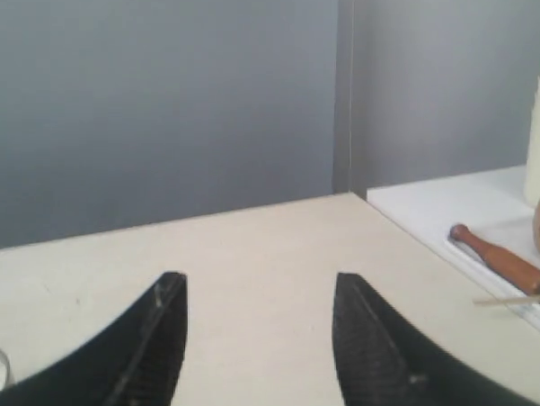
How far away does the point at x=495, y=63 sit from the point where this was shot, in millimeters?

1086 millimeters

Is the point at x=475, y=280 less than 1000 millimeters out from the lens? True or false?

true

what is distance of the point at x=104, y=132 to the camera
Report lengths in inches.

33.6 inches

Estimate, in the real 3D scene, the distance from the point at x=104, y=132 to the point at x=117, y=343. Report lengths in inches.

33.1 inches

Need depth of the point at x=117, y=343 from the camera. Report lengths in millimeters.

81 millimeters

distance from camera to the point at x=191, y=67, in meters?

0.863 meters

